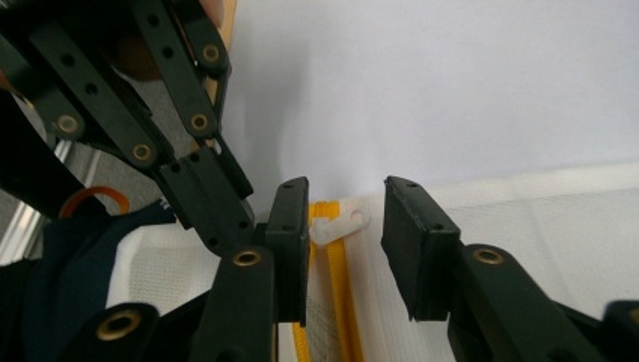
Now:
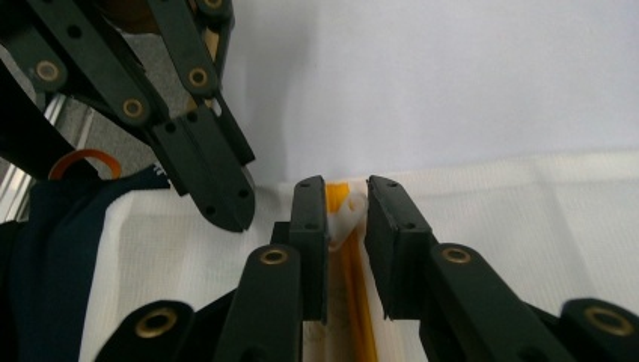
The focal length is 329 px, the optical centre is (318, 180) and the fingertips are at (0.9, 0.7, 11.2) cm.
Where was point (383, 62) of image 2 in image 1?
[371, 96]
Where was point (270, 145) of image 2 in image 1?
[268, 180]
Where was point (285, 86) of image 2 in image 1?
[281, 123]
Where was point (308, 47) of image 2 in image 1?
[301, 86]
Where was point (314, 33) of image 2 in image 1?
[306, 74]
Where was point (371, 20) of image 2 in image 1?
[358, 59]
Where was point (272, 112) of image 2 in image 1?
[269, 147]
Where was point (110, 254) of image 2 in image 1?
[121, 287]
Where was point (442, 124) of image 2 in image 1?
[431, 150]
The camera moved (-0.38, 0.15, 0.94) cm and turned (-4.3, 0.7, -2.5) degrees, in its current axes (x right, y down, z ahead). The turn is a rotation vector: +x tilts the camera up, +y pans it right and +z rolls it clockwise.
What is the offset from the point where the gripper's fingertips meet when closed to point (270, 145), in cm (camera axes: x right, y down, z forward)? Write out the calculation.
In image 1: (268, 180)
Lens distortion: small
With the camera's turn undone = (268, 180) rotated by (4.3, -0.7, 2.5) degrees = (264, 153)
Parallax in y = 153 - 145 = 8 px, too small to triangulate
Depth by eye ≈ 13.6 cm
Right of the camera = (x - centre x) × depth / focal length = (270 - 318) × 13.6 / 329 = -2.0 cm
Down from the camera = (y - centre y) × depth / focal length = (145 - 180) × 13.6 / 329 = -1.4 cm
Offset = (right, down, depth) - fingertips = (-2.0, -1.4, 13.6) - (0.9, 0.7, 11.2) = (-2.9, -2.1, 2.4) cm
If I closed now, would that point be between the fingertips? no
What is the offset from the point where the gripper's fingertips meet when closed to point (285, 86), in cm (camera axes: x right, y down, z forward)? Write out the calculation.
In image 1: (281, 123)
Lens distortion: small
With the camera's turn undone = (281, 123) rotated by (4.3, -0.7, 2.5) degrees = (279, 95)
Parallax in y = 95 - 86 = 9 px, too small to triangulate
Depth by eye ≈ 14.7 cm
Right of the camera = (x - centre x) × depth / focal length = (285 - 318) × 14.7 / 329 = -1.5 cm
Down from the camera = (y - centre y) × depth / focal length = (86 - 180) × 14.7 / 329 = -4.2 cm
Offset = (right, down, depth) - fingertips = (-1.5, -4.2, 14.7) - (0.9, 0.7, 11.2) = (-2.4, -4.9, 3.5) cm
If I closed now, would that point be between the fingertips? no
